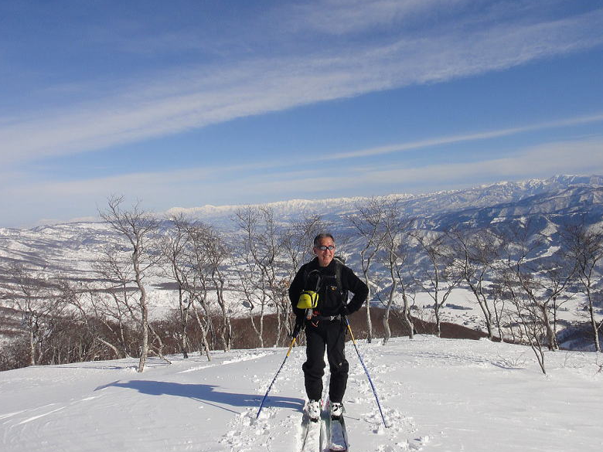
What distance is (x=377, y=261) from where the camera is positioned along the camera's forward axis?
2405 cm

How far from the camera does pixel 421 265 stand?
42.5 metres

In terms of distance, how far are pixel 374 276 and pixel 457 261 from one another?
6844 mm

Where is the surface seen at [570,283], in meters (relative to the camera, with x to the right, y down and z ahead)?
(17.13, 3.73, 22.80)

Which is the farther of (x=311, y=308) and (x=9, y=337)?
(x=9, y=337)

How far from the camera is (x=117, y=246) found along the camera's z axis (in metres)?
21.0

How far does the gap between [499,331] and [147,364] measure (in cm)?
2608

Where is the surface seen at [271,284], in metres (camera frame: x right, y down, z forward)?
(-2.26, 4.49, 26.59)

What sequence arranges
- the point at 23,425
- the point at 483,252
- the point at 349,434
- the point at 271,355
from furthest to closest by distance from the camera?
the point at 483,252 > the point at 271,355 > the point at 23,425 > the point at 349,434

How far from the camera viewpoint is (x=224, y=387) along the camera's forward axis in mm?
6816

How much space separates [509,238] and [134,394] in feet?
78.9

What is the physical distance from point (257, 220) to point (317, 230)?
15.7 ft

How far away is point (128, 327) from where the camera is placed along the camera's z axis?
138ft

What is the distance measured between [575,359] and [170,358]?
78.8ft

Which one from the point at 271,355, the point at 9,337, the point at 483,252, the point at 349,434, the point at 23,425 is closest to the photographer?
the point at 349,434

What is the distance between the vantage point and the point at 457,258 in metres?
29.9

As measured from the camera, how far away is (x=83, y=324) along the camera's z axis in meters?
35.1

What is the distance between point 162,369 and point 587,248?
24.8 metres

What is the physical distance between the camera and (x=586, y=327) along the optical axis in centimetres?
3418

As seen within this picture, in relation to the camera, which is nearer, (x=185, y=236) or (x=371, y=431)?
(x=371, y=431)

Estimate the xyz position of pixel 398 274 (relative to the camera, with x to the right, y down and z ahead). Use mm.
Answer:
(7006, 3548, 25548)

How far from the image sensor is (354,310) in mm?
4785

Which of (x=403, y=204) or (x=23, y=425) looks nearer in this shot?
(x=23, y=425)
